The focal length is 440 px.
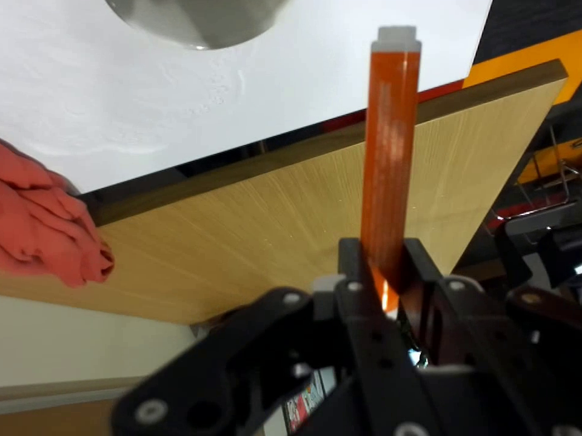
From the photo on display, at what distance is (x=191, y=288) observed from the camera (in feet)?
3.395

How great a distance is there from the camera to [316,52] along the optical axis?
1.310 ft

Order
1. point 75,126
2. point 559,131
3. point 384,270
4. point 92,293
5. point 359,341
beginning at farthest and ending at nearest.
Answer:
1. point 559,131
2. point 92,293
3. point 75,126
4. point 384,270
5. point 359,341

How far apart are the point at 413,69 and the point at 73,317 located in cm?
97.3

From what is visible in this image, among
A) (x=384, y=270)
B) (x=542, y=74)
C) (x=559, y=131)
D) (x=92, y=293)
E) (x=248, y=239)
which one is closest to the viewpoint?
(x=384, y=270)

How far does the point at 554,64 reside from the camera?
21.58 inches

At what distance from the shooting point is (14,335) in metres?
0.777

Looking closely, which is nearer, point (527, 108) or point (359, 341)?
point (359, 341)

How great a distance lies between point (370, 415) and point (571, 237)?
13.312 ft

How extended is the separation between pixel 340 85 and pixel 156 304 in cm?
81.7

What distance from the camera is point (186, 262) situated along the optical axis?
850 millimetres

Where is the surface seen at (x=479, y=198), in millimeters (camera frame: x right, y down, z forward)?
(391, -40, 919)

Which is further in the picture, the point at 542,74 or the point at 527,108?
the point at 527,108

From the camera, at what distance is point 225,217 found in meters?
0.688

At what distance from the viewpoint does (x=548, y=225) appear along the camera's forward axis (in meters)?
2.690

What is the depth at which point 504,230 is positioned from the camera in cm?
264.0

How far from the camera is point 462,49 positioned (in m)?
0.445

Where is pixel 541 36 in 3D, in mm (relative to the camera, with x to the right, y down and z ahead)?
(1018, -741, 1796)

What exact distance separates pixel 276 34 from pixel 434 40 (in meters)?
0.160

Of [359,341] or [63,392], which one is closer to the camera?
[359,341]

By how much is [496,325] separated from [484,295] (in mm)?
24

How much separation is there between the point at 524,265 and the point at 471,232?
1538 millimetres

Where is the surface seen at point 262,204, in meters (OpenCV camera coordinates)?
(-0.044, -0.021, 0.677)
